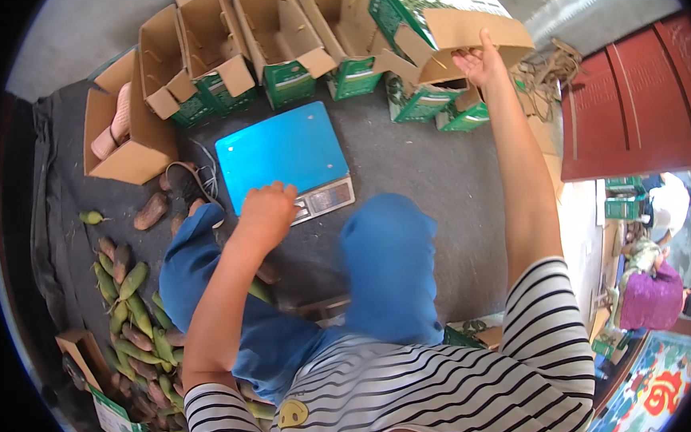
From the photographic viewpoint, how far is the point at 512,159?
0.270 meters

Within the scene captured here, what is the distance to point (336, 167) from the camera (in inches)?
25.22

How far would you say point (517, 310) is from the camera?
0.206 metres

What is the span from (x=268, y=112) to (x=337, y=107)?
22.8cm

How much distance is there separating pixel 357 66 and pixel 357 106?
214mm

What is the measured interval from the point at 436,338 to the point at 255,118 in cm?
79.8

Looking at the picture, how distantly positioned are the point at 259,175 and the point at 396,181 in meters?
0.425

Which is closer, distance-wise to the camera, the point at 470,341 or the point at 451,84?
the point at 451,84

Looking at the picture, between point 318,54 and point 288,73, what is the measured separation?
0.102 meters

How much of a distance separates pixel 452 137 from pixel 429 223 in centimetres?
58.5

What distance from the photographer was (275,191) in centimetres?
34.4

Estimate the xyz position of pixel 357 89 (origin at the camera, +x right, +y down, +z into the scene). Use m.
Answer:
(0.032, -0.398, 0.704)

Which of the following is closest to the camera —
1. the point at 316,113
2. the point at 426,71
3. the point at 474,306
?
the point at 426,71

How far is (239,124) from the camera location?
724 millimetres

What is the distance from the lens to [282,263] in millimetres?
720

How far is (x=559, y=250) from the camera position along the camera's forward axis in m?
0.224

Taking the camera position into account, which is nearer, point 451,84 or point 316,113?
point 451,84

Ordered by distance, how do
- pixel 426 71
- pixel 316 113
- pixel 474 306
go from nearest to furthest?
1. pixel 426 71
2. pixel 316 113
3. pixel 474 306

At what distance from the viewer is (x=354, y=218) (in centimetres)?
37.8

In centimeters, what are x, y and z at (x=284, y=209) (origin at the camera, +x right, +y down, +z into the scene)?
(-8.4, -0.9, 32.9)

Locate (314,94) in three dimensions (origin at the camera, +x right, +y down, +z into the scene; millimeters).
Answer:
(-107, -400, 739)

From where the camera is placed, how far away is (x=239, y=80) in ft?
1.594
